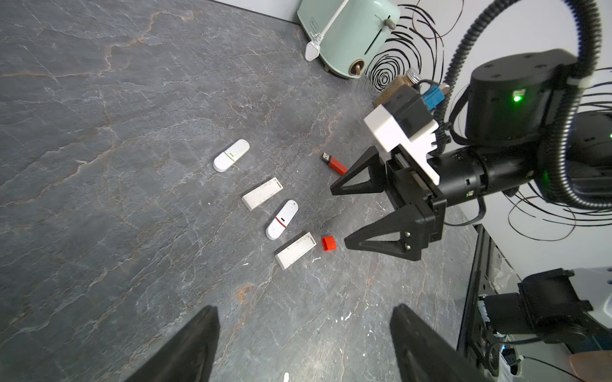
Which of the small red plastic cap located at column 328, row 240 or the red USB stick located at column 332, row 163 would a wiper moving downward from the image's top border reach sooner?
The red USB stick
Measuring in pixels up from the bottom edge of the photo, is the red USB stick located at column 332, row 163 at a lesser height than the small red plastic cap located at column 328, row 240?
No
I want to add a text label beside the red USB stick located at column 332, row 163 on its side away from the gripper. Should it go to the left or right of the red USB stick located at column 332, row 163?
Right
